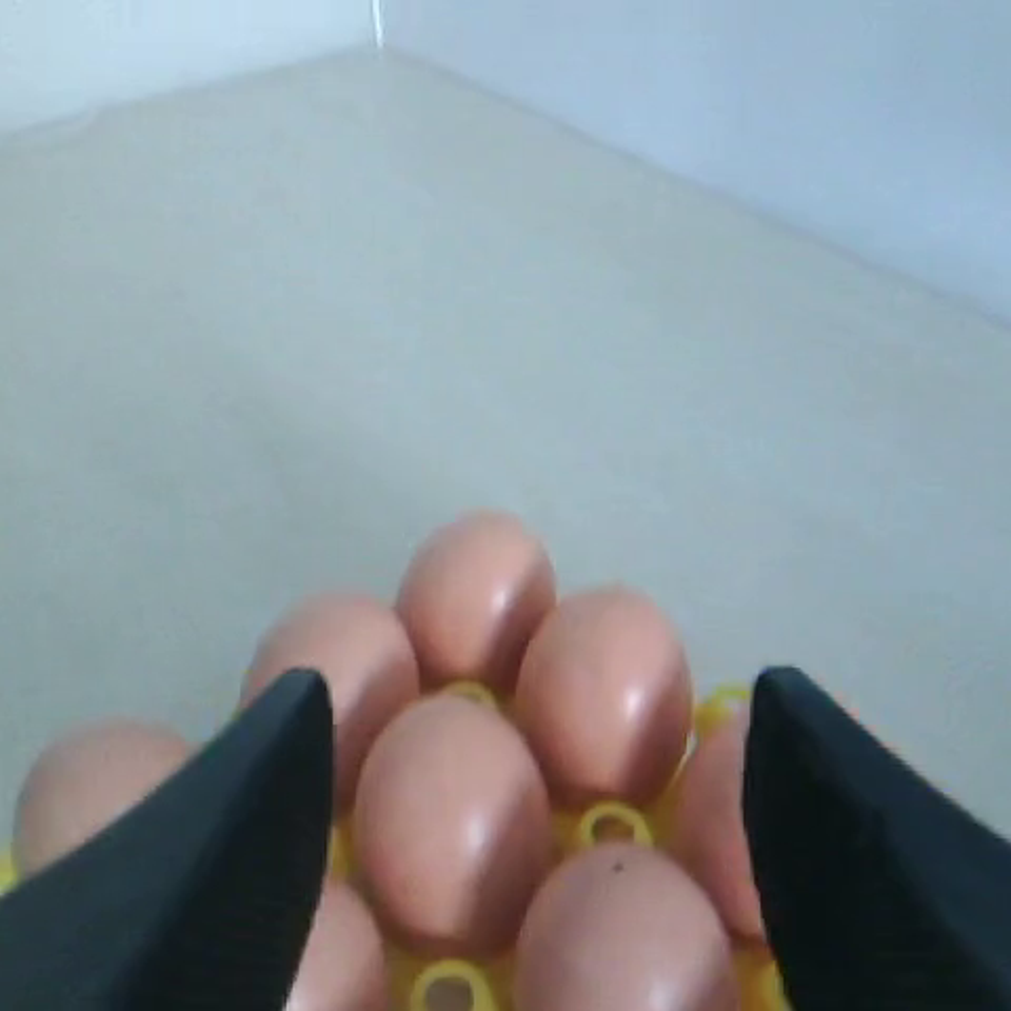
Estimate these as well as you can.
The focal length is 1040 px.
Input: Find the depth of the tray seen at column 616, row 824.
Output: about 226 millimetres
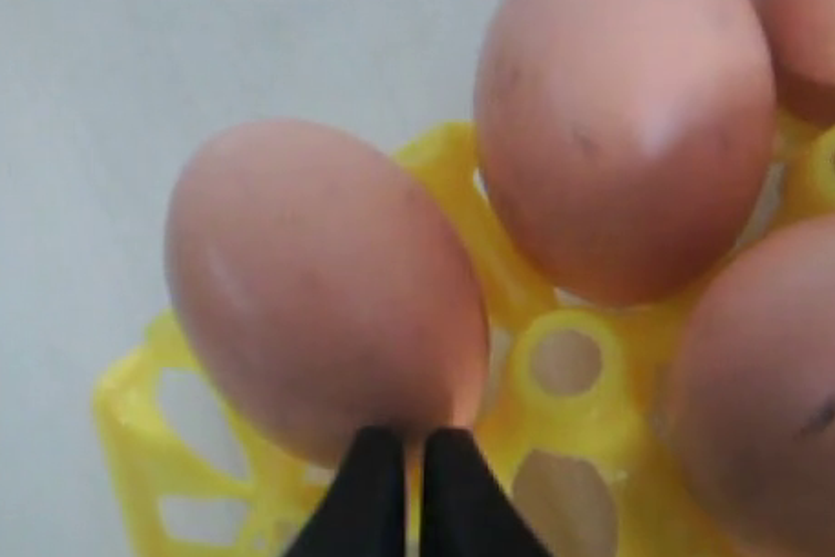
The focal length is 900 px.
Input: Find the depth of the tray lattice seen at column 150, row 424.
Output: about 158 millimetres
